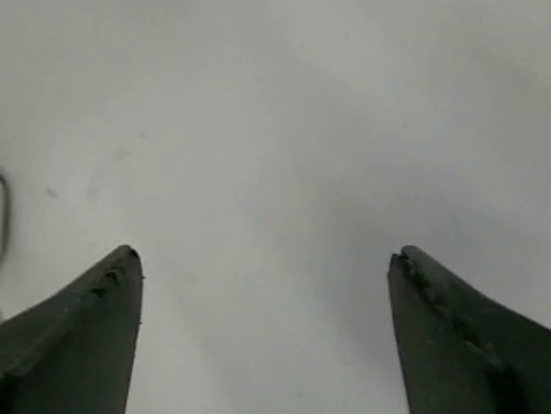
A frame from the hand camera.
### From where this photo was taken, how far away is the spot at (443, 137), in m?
0.287

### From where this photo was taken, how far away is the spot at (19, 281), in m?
0.438

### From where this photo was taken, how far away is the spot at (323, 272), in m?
0.316

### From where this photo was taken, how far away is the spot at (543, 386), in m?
0.072

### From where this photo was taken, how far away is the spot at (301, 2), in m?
0.333

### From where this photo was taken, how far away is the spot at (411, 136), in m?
0.296

